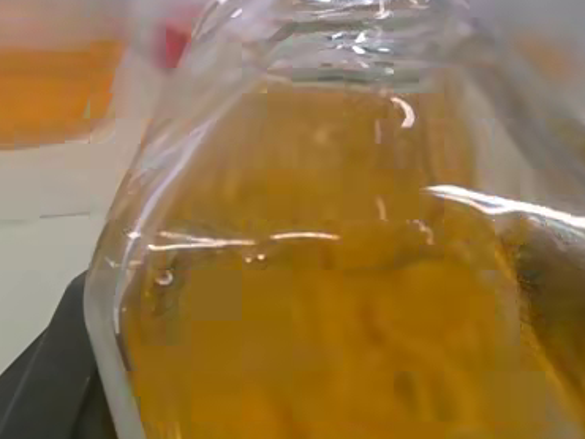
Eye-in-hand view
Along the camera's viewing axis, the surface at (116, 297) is 6 centimetres out.
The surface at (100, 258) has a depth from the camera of 7 centimetres.
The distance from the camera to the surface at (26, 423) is 6 centimetres.
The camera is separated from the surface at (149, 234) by 7 centimetres.
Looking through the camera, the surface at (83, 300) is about 6 centimetres away.
